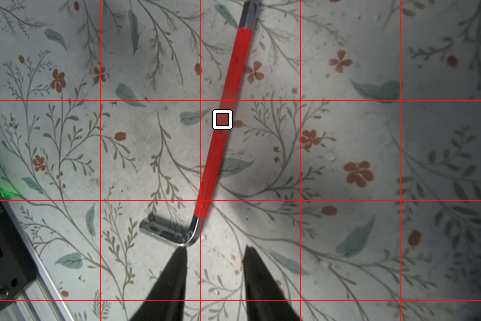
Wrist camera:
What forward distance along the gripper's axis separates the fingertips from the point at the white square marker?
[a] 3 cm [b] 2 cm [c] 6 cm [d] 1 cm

c

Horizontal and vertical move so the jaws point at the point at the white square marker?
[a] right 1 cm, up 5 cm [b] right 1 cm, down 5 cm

a

